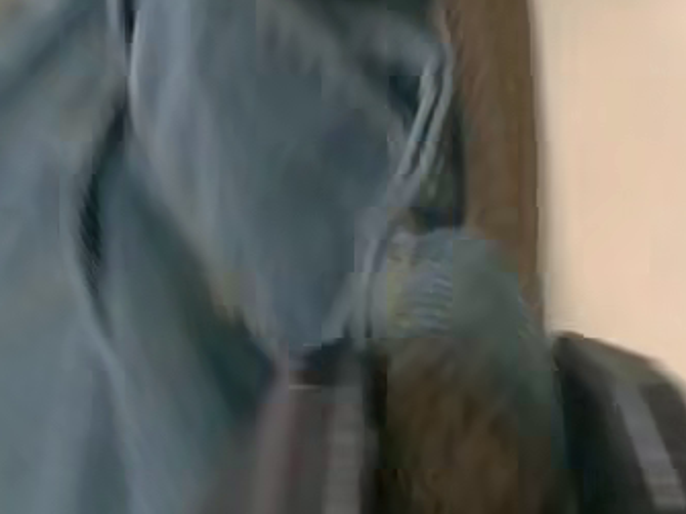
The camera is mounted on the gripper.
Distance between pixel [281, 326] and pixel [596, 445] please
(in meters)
About 0.060 meters.

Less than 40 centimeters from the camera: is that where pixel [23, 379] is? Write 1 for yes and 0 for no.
1

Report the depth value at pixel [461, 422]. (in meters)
About 0.076 meters.

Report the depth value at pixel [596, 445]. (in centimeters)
About 7.3 centimeters.

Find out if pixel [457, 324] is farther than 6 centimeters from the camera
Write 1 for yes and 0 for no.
1

